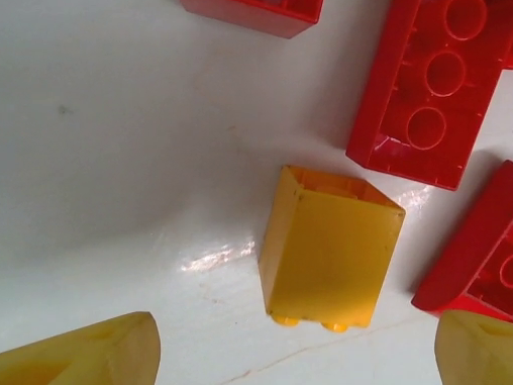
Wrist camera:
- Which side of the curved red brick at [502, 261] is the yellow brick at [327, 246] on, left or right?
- left
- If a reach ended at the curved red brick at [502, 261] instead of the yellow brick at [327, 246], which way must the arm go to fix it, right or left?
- left
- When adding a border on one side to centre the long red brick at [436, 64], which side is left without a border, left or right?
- left
